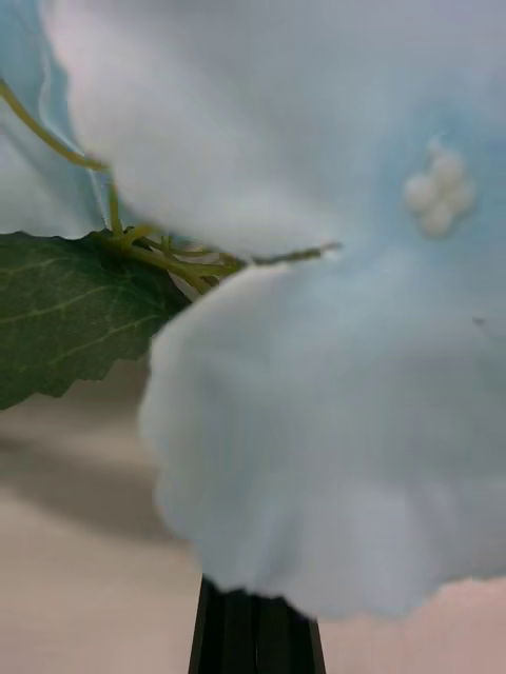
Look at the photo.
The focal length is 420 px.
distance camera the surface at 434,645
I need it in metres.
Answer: about 0.112 m
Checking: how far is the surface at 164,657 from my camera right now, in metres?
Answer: about 0.118 m
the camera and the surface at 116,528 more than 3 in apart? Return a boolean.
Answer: true
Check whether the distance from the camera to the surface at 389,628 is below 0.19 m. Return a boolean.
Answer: true
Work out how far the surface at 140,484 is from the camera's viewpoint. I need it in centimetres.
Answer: about 11.9 cm
